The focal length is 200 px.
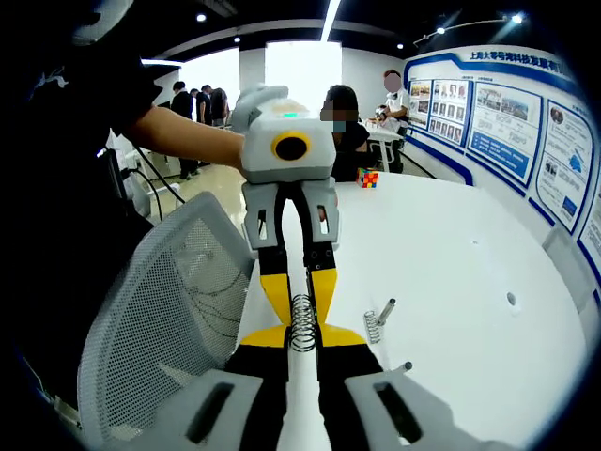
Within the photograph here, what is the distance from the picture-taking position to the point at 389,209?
0.55 m

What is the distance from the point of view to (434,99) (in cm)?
232.7

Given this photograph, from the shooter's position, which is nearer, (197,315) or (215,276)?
(197,315)

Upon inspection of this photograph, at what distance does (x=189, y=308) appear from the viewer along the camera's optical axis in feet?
0.82

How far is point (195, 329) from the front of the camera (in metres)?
0.24

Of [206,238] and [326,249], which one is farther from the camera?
[206,238]

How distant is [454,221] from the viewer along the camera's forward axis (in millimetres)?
504

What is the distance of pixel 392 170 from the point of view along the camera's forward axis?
2443mm

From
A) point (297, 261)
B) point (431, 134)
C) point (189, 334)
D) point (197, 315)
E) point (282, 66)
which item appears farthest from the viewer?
point (282, 66)

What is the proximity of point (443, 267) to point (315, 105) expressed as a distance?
14.844ft

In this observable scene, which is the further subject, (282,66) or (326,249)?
(282,66)

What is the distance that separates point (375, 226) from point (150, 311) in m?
0.49

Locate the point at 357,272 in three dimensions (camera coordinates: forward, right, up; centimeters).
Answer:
(35.7, 10.0, -7.7)

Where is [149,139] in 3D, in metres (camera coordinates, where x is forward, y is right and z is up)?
(0.216, -0.243, 0.146)

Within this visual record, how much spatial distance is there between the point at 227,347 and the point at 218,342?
2.1 centimetres

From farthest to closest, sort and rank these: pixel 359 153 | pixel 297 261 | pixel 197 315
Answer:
pixel 359 153 > pixel 297 261 > pixel 197 315

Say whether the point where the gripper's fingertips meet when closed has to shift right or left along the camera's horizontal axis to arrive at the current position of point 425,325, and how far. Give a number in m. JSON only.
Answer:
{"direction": "right", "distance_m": 0.197}

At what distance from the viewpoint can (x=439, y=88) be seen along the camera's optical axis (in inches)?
82.24

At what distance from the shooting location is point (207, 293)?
0.958ft

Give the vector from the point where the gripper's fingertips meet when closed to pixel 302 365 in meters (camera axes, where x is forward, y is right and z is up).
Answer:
(0.098, -0.006, -0.117)

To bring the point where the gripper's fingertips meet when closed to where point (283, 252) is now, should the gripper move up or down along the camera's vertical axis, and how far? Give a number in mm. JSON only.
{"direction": "up", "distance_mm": 46}

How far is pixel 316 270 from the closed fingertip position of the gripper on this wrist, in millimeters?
43

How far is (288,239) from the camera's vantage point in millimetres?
437

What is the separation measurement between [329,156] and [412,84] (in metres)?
4.68

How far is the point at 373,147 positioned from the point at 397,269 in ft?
7.39

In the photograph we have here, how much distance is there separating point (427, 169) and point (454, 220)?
3.31 m

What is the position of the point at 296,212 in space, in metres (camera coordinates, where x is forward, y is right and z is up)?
(0.523, -0.021, 0.051)
